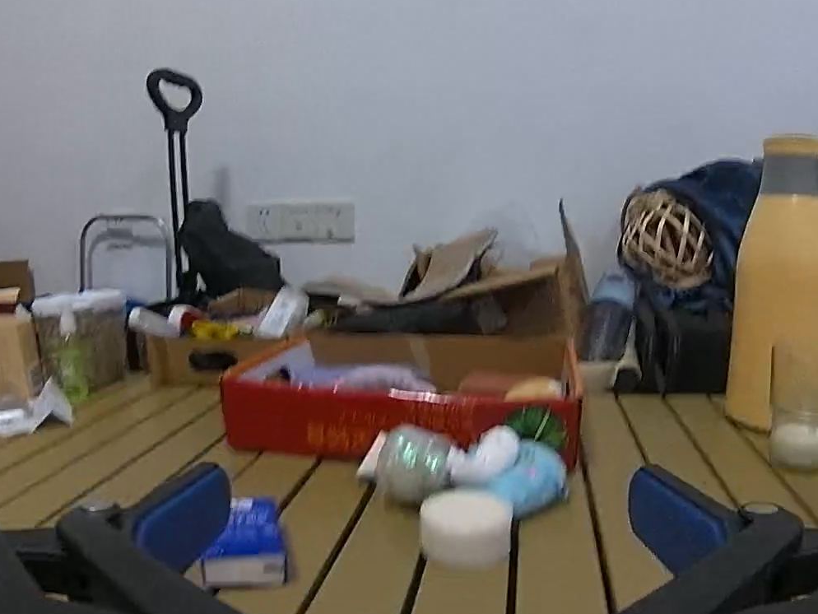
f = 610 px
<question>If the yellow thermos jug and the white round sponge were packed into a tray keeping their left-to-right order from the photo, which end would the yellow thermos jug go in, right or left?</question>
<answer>right</answer>
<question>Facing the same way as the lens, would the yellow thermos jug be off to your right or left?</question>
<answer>right</answer>
